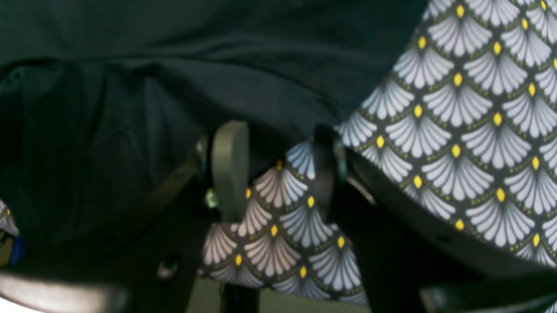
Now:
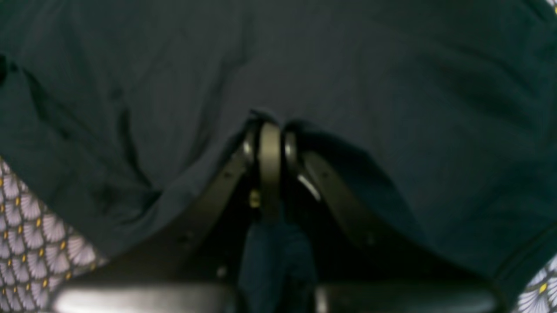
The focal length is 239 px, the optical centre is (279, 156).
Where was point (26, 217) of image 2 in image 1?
out of view
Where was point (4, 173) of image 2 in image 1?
out of view
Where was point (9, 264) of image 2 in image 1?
out of view
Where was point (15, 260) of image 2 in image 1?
out of view
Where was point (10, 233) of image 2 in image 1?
out of view
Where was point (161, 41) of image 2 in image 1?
out of view
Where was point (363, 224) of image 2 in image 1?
on the gripper
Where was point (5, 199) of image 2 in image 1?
out of view
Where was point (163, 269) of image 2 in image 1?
on the gripper
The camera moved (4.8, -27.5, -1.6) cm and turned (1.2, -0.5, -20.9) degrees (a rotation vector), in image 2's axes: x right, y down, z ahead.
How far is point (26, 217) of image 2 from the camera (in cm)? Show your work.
Same point in image 1: out of view, so can't triangulate
Depth by eye ≈ 23.0 cm
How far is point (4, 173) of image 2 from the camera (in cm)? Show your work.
Same point in image 1: out of view, so can't triangulate
Depth by eye ≈ 24.1 cm
